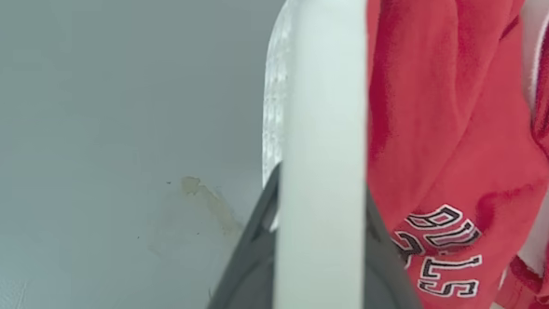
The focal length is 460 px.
**Question:** please estimate depth for point [421, 196]
(Unit: inches) Format: JSON
**Answer:** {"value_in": 6.4}

**Question:** Is point [425, 197] further back in the scene than point [534, 244]? Format: JSON
**Answer:** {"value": false}

**Question:** Quick sanity check: point [418, 60] more than 3 inches out from the camera? Format: JSON
**Answer:** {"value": true}

**Question:** Depth reading at point [393, 88]? (Unit: inches) Format: JSON
**Answer:** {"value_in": 6.1}

**Question:** Distance of point [390, 153] from the lens? (Unit: inches) Format: JSON
**Answer:** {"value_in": 6.2}

